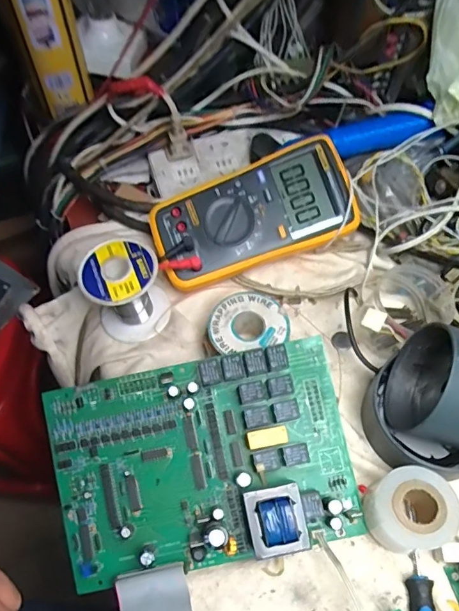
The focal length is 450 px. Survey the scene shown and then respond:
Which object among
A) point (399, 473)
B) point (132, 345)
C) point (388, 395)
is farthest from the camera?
point (132, 345)

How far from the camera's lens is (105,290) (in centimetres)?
37.2

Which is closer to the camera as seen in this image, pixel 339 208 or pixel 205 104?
pixel 339 208

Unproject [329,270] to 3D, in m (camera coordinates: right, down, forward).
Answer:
(0.093, -0.026, 0.457)

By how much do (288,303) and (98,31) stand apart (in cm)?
38.9

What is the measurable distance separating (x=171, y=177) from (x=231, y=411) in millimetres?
272

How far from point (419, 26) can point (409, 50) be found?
0.071 feet

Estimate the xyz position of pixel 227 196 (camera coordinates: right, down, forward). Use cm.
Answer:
(-0.3, -8.8, 43.5)

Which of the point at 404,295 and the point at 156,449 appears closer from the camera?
the point at 156,449

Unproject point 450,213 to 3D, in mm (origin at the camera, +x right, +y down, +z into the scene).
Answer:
(184, -68, 421)

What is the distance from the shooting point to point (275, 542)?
0.288 metres

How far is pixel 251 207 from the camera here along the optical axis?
17.06 inches

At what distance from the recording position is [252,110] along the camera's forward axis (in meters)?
0.534

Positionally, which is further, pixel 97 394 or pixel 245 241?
pixel 245 241

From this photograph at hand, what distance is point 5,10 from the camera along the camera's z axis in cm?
64.2

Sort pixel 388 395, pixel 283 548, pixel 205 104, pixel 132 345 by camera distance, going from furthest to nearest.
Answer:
1. pixel 205 104
2. pixel 132 345
3. pixel 388 395
4. pixel 283 548

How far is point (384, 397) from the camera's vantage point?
365mm

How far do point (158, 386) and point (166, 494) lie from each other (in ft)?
0.280

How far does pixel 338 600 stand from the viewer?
299mm

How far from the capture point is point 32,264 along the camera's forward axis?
33.96 inches

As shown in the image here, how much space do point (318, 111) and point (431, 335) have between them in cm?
28.9

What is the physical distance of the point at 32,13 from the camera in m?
0.487

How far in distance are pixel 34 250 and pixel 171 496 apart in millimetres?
638
